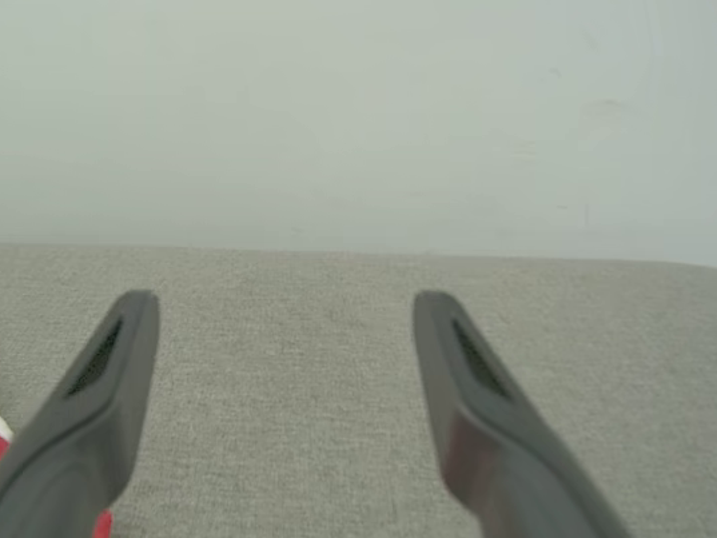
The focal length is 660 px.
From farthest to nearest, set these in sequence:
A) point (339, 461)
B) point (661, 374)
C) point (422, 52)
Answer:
point (422, 52) > point (661, 374) > point (339, 461)

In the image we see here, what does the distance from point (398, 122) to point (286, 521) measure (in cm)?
40.4

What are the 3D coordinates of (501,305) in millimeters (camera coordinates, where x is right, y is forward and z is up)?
(86, 414, -22)

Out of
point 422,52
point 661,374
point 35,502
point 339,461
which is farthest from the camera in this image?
point 422,52

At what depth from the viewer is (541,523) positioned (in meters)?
0.071

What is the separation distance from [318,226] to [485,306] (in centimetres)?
25.3

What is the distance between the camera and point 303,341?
1.179ft

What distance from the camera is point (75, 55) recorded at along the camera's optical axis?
21.11 inches

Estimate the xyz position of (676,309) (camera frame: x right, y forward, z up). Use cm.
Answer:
(19.6, 42.9, -2.5)

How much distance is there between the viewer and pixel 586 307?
42.0cm

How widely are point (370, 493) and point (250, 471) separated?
5.1 centimetres

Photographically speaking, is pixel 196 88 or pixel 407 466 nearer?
pixel 407 466

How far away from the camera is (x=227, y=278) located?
0.420 metres

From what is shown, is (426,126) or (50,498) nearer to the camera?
(50,498)

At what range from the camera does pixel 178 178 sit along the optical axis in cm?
59.4

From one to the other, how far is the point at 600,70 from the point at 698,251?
0.693 ft

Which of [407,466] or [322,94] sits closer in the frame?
[407,466]

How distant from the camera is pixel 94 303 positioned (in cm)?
37.9

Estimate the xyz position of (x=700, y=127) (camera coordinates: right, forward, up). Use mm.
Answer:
(295, 602, 123)

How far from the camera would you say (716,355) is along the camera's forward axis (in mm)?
385

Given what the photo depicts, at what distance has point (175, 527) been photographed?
24.7 centimetres

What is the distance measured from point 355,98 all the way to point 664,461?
379 millimetres

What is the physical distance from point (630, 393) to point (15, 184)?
1.782 ft
